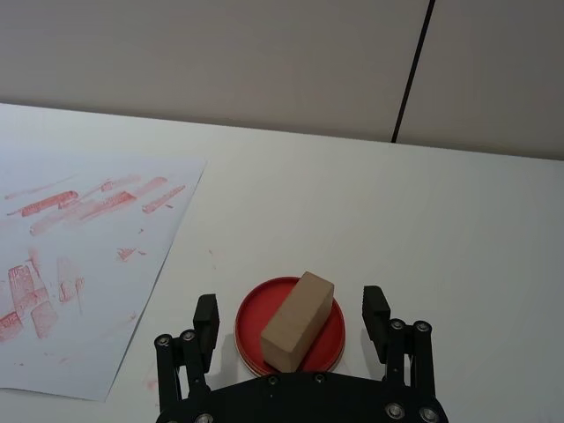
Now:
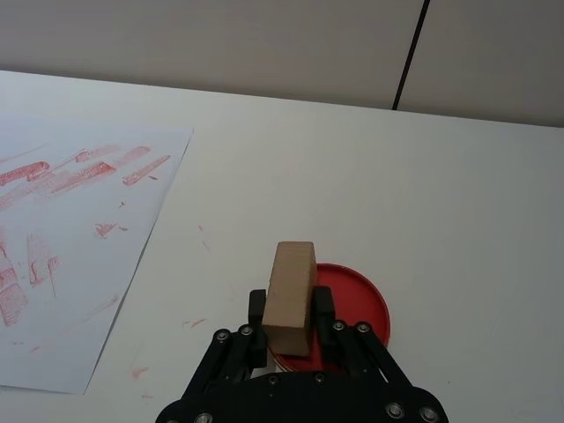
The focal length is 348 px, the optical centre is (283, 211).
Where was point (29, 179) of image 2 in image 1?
[60, 207]
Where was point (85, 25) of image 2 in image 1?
[112, 68]
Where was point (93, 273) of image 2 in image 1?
[115, 293]
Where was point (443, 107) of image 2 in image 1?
[440, 139]
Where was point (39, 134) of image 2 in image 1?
[69, 166]
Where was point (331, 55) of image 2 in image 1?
[333, 92]
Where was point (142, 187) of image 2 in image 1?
[159, 214]
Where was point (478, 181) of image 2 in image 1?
[471, 210]
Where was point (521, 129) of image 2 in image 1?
[513, 159]
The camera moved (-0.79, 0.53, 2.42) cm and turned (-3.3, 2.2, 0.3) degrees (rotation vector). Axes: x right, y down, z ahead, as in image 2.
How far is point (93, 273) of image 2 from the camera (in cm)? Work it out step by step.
Match in image 1: (115, 293)
Lens distortion: small
With the camera's turn undone = (115, 293) rotated by (3.3, -2.2, -0.3) degrees = (101, 274)
Parallax in x = 101 - 93 = 8 px, too small to triangulate
Depth by eye ≈ 22.1 cm
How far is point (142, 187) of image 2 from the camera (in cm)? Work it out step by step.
Match in image 1: (159, 214)
Lens distortion: small
With the camera's turn undone = (159, 214) rotated by (3.3, -2.2, -0.3) degrees = (144, 195)
Parallax in y = 195 - 187 = 8 px, too small to triangulate
Depth by eye ≈ 26.8 cm
